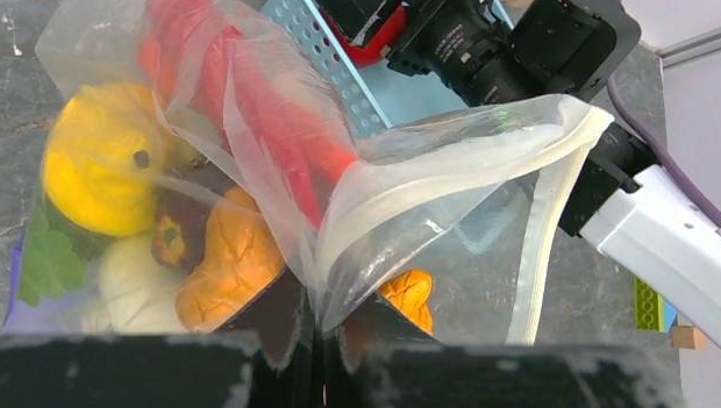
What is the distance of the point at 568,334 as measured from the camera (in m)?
0.624

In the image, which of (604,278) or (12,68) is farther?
(604,278)

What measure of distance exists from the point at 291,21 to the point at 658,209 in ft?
0.987

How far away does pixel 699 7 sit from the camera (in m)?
0.768

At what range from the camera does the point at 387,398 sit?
0.108ft

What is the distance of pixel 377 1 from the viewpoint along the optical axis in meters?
0.386

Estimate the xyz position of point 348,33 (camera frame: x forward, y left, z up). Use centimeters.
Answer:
(40.0, 1.0, 13.8)

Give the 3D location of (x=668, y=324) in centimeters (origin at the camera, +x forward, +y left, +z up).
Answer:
(69.0, -40.3, -15.8)

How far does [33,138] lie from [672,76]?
948 mm

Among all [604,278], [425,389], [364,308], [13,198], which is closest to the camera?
[425,389]

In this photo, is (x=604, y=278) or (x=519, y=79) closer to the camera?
(x=519, y=79)

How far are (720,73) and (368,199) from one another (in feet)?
3.078

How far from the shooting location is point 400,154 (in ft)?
0.386

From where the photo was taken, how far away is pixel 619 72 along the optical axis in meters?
0.777

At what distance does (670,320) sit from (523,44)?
0.520 meters

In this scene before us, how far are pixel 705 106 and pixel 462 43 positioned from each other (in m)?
0.645

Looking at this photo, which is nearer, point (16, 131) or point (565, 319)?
point (16, 131)

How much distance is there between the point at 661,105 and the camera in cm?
83.4

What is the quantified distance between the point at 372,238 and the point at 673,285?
0.307 metres

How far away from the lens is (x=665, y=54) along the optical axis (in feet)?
2.868

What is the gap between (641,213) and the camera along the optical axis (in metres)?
0.327

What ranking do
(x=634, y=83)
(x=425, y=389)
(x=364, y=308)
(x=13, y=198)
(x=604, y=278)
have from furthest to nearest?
(x=634, y=83)
(x=604, y=278)
(x=13, y=198)
(x=364, y=308)
(x=425, y=389)

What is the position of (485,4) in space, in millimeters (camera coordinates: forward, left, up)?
(399, -99, 159)
